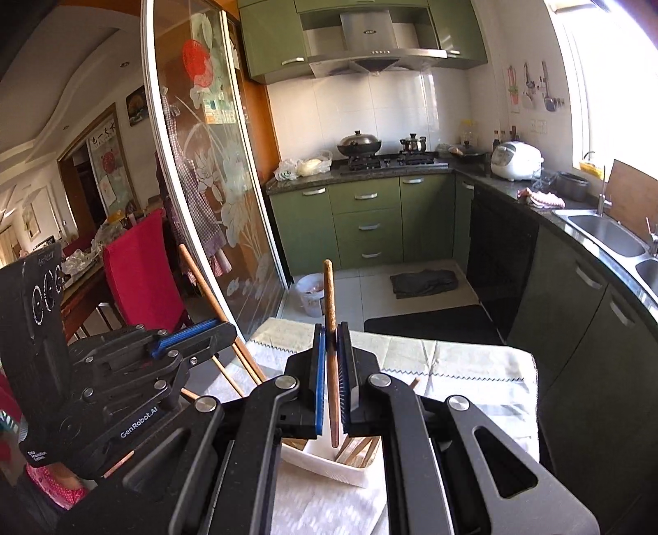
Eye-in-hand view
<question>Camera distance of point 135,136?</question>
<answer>6.0 feet</answer>
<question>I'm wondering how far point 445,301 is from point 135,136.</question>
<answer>10.6 feet</answer>
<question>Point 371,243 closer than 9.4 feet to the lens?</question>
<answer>yes</answer>
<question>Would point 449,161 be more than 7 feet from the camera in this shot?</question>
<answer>no</answer>
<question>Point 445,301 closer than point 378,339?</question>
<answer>no</answer>
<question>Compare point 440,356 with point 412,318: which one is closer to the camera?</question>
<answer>point 440,356</answer>
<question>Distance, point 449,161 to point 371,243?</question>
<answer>2.8 feet</answer>
